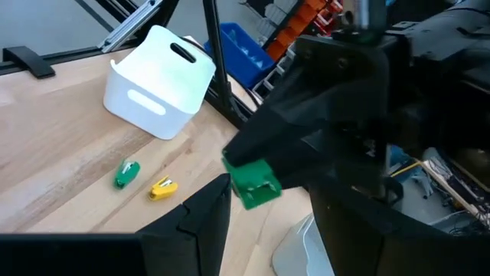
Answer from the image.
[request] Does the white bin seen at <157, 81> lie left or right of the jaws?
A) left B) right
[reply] A)
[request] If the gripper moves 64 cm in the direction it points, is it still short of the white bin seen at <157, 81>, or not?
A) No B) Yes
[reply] A)
